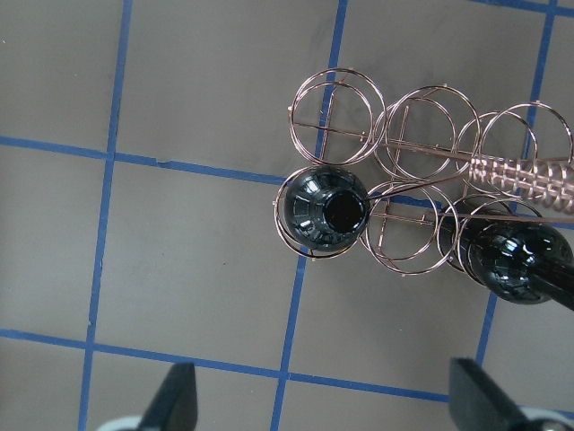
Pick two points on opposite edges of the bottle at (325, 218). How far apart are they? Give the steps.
True size ≈ 6.9 cm
Opposite edges: (321, 251), (332, 167)
Size in the image = sqrt((332 - 321)^2 + (251 - 167)^2) = 85 px
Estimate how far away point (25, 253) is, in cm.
50.6
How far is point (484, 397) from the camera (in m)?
0.12
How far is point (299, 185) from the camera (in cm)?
34.1
